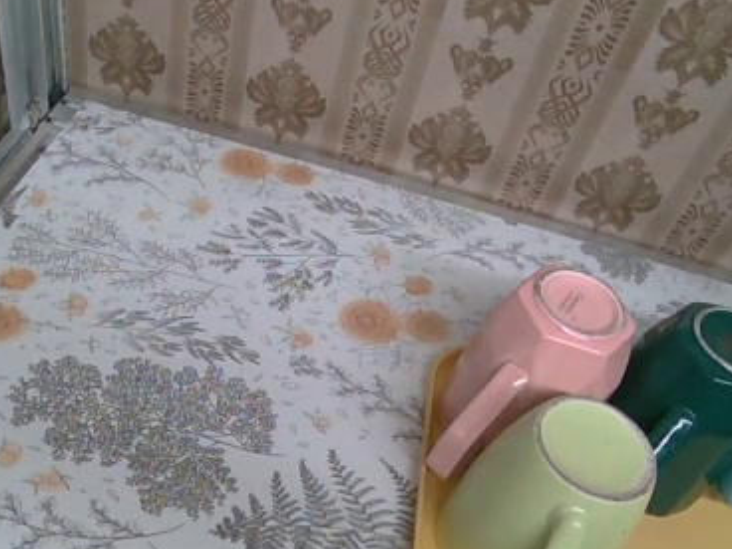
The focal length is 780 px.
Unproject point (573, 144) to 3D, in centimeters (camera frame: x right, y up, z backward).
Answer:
(16.2, 10.1, -64.9)

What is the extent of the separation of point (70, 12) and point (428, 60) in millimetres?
300

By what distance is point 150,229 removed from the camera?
1.800 ft

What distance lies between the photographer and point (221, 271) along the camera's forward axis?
53.5 centimetres

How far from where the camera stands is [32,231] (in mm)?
520

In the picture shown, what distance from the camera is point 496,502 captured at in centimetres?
35.9

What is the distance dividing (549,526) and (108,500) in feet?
0.733

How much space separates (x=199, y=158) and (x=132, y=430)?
266 millimetres

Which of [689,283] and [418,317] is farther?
[689,283]

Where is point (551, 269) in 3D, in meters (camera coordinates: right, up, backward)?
(0.098, 0.002, -0.430)

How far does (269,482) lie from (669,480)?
22.1cm

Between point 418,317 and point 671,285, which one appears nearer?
point 418,317

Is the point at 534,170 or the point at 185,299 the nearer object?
the point at 185,299

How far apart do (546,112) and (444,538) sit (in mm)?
362

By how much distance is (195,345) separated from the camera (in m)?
0.482

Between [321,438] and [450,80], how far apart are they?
317mm

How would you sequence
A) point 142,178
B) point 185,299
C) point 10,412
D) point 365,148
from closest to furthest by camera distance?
point 10,412 < point 185,299 < point 142,178 < point 365,148

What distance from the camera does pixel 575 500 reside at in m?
0.339

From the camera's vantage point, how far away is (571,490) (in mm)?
338

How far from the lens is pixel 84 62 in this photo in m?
0.674

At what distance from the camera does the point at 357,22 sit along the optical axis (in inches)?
24.16

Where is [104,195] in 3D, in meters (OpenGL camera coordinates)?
(-0.194, 0.059, -0.564)

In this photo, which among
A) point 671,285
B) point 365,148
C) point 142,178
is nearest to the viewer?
point 142,178
